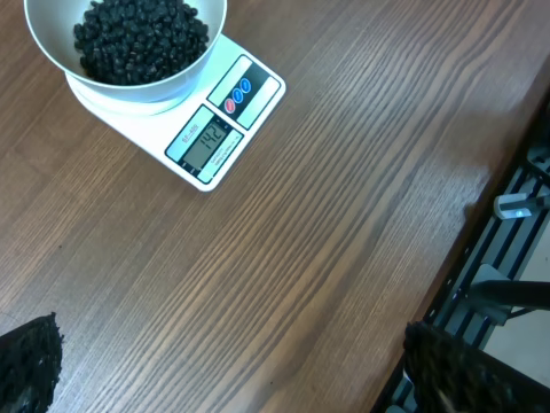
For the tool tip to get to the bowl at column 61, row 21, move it 0.167 m left, 0.077 m up and 0.311 m forward.
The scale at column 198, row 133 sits 0.309 m from the gripper's fingertips.
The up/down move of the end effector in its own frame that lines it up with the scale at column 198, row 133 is 0.027 m down.
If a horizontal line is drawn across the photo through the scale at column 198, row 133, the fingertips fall below it.
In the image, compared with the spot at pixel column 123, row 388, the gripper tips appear higher.
